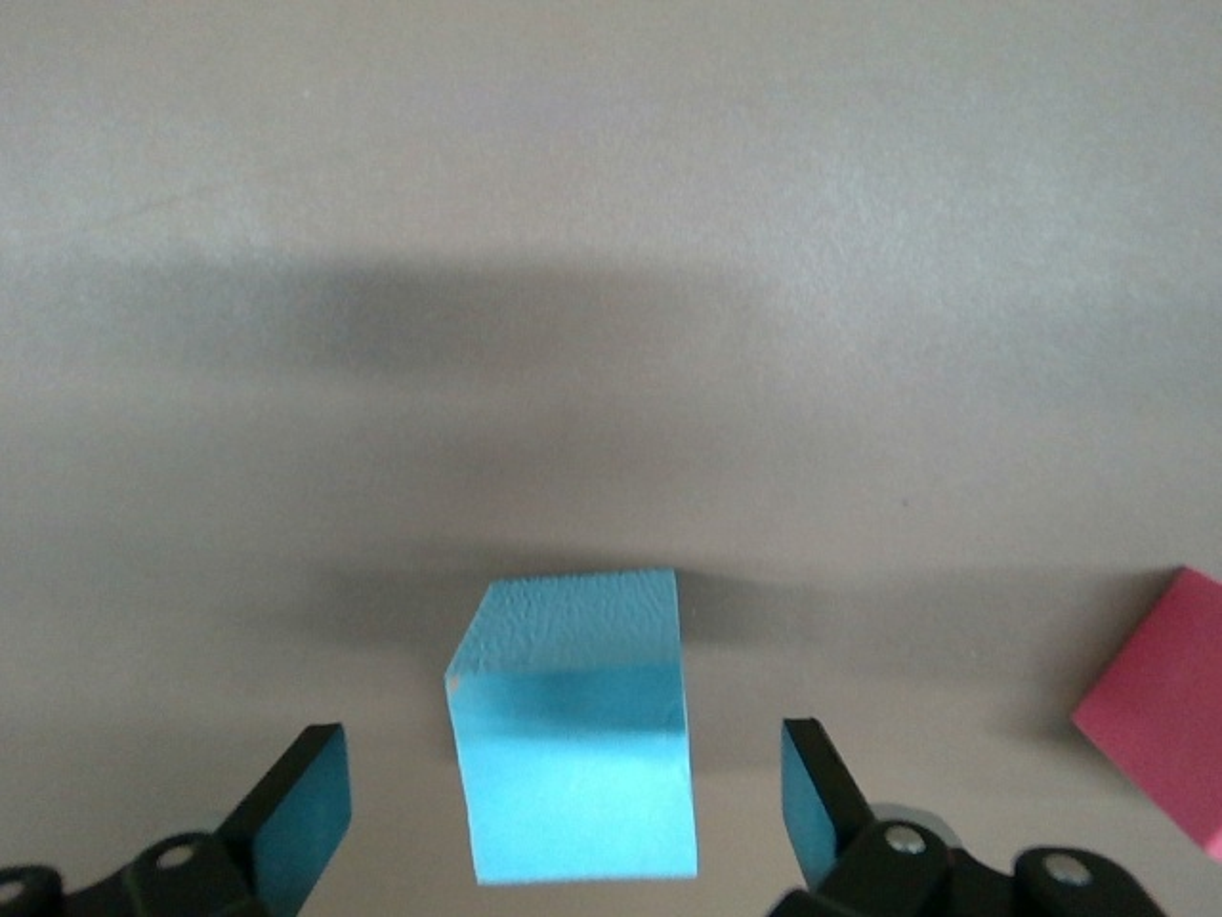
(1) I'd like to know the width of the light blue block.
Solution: approx. 2.2 inches
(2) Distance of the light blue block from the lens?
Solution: approx. 6.9 inches
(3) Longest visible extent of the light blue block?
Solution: approx. 3.2 inches
